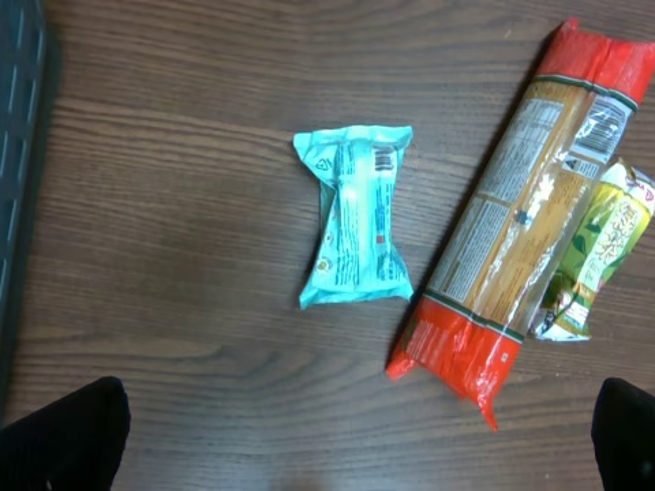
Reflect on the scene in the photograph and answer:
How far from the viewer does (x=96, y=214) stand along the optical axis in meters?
0.33

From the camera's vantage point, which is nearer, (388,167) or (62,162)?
(388,167)

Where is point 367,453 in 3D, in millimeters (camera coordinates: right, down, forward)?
(31, 161, 339)

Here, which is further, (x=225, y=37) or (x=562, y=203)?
(x=225, y=37)

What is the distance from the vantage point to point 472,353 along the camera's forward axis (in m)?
0.29

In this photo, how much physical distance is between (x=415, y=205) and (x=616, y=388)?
261 mm

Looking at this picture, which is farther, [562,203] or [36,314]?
[36,314]

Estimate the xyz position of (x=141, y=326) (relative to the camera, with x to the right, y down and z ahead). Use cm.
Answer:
(-13.4, 5.9, 32.8)

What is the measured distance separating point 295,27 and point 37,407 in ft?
1.09

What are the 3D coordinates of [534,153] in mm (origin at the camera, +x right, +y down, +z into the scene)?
(145, -64, 301)

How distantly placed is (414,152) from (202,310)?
0.649 feet

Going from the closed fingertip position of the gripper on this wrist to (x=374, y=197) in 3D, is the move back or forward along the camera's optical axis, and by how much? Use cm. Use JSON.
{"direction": "forward", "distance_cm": 20.6}

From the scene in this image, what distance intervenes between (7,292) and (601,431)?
35.2cm

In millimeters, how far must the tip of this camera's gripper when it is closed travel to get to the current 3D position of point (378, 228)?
214

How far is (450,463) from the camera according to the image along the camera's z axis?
34.3 centimetres

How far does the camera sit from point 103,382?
0.09 metres

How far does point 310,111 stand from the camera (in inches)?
13.08

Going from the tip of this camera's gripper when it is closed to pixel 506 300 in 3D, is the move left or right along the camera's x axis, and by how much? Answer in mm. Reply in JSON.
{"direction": "right", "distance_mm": 116}

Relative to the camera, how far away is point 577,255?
0.30m

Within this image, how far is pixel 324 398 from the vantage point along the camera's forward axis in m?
0.34

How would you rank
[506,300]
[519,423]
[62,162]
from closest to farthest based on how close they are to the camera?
[506,300] < [62,162] < [519,423]

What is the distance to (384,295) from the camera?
0.31 m

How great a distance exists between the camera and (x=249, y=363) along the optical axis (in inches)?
13.11

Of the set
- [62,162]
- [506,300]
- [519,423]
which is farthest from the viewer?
[519,423]

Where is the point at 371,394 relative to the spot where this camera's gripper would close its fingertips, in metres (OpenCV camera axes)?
(0.030, 0.081, 0.244)

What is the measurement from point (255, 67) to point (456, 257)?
201 mm

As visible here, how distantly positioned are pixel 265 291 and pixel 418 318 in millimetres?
114
